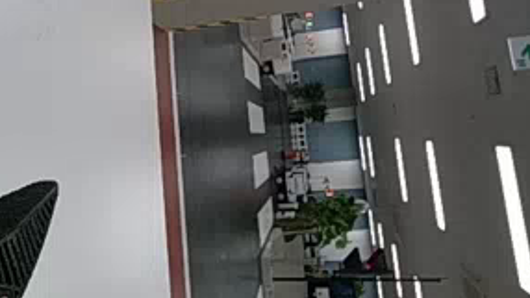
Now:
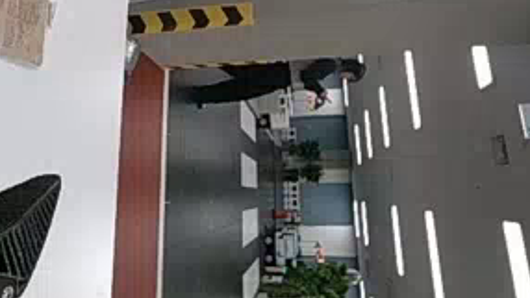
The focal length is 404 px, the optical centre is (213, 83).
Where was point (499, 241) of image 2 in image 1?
[492, 164]
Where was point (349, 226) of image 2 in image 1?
[356, 160]
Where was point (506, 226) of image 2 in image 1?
[498, 150]
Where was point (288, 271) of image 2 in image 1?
[299, 206]
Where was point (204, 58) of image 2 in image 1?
[206, 19]
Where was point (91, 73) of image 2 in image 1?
[135, 82]
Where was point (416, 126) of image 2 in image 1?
[415, 63]
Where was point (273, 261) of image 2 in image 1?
[285, 199]
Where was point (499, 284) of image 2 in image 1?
[492, 202]
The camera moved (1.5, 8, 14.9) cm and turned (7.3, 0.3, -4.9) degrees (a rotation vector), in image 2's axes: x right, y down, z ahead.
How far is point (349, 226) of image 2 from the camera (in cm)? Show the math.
Same point in image 1: (356, 160)
Lens distortion: small
Corrected for the turn = (356, 160) rotated by (-7.3, -0.3, 4.9) degrees = (349, 227)
Parallax in y = 227 - 226 = 1 px, too small to triangulate
Depth ≈ 1381.7 cm
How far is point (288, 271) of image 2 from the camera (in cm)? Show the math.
Same point in image 1: (299, 206)
Lens distortion: small
Corrected for the turn = (299, 206) rotated by (-7.3, -0.3, 4.9) degrees = (287, 272)
Parallax in x = 287 - 288 = -1 px, too small to triangulate
Depth ≈ 861.2 cm
